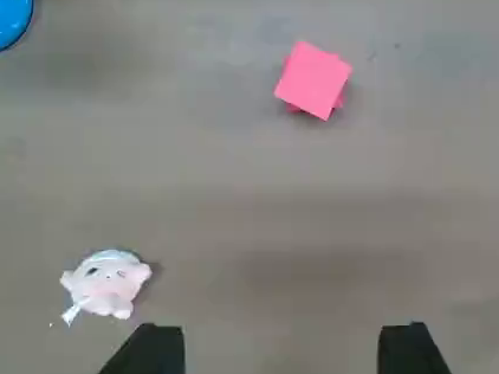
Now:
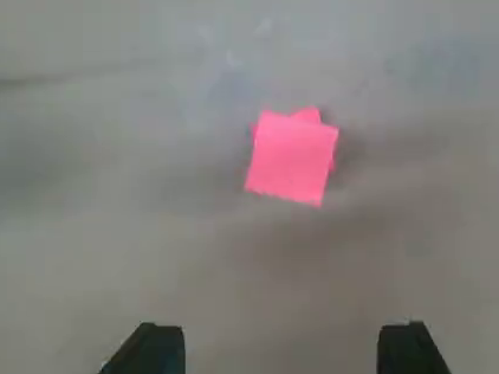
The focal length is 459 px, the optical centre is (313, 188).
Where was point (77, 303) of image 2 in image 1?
[108, 180]
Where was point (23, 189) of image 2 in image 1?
[87, 76]
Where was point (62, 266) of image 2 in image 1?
[103, 146]
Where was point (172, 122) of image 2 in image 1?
[219, 48]
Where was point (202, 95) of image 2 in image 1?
[248, 32]
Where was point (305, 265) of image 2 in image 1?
[299, 188]
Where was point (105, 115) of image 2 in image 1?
[168, 31]
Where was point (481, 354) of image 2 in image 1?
[426, 294]
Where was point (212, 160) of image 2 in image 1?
[244, 85]
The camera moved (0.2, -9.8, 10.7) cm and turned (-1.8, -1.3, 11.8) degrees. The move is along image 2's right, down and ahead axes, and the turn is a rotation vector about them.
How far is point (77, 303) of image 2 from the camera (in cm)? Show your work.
Same point in image 1: (108, 180)
Lens distortion: small
With the camera's turn undone = (108, 180) rotated by (1.8, 1.3, -11.8) degrees = (122, 206)
Parallax in y = 206 − 303 = -97 px
Pixels from centre = 206 − 188 = 18 px
Depth = (focal length × move down − pixels from centre × move ahead) / parallax = (459 × (-9.8) − 18 × 10.7) / (-97) = (-4498.2 − 192.6) / (-97) = -4690.8 / (-97) = 48.4 cm
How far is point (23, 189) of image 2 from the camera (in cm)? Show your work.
Same point in image 1: (87, 76)
Lens distortion: small
With the camera's turn undone = (87, 76) rotated by (1.8, 1.3, -11.8) degrees = (79, 110)
Parallax in y = 110 − 189 = -79 px
Pixels from centre = 110 − 188 = -78 px
Depth = (focal length × move down − pixels from centre × move ahead) / parallax = (459 × (-9.8) − (-78) × 10.7) / (-79) = (-4498.2 − (-834.6)) / (-79) = -3663.6 / (-79) = 46.4 cm
